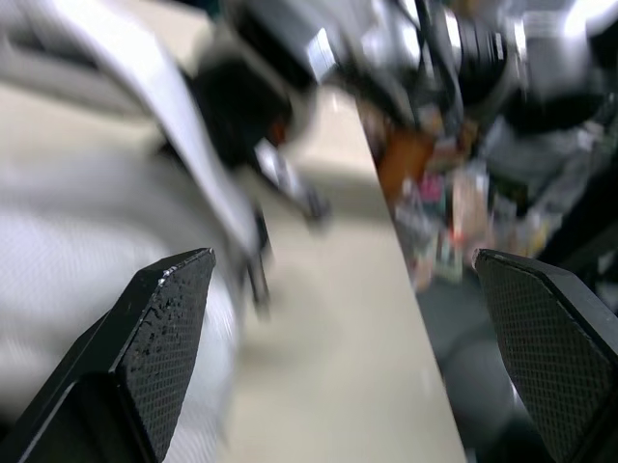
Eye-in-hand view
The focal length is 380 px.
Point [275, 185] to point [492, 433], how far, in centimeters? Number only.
27.3

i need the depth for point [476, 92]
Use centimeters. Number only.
26.0

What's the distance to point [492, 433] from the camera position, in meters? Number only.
0.291

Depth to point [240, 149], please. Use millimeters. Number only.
140

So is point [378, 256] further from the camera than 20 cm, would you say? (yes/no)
Yes.

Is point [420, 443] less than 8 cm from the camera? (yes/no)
No.

